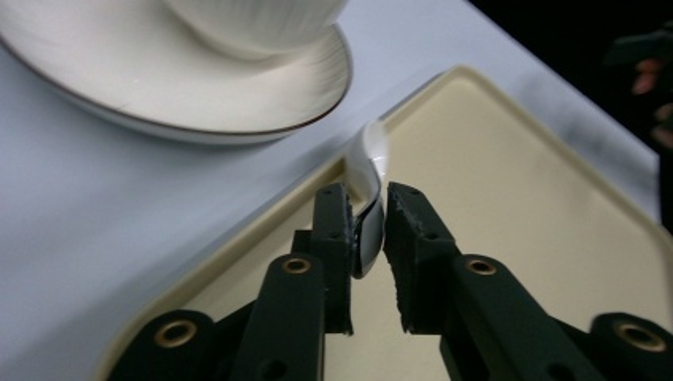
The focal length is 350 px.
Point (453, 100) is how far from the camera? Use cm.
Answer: 31 cm
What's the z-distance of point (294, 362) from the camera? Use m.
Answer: 0.05 m
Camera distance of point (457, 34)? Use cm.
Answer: 42 cm
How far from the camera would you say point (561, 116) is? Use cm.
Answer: 41 cm
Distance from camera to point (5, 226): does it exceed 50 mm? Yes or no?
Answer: Yes
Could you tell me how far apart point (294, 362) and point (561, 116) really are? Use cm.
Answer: 47 cm
